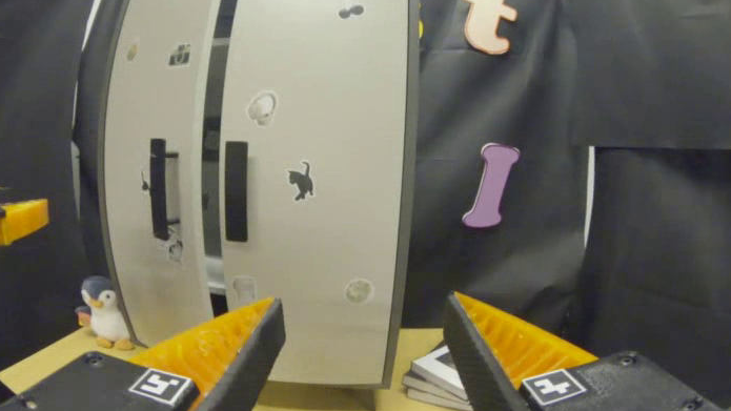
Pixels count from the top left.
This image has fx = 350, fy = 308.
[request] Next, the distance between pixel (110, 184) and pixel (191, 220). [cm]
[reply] Close to 18.9 cm.
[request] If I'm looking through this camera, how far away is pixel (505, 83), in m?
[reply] 0.930 m, roughly.
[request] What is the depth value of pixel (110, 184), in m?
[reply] The depth is 0.442 m.
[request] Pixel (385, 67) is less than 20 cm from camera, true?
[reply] No.
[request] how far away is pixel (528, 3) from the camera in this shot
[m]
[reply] The depth is 0.851 m.
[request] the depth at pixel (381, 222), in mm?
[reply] Pixel (381, 222) sits about 469 mm away.
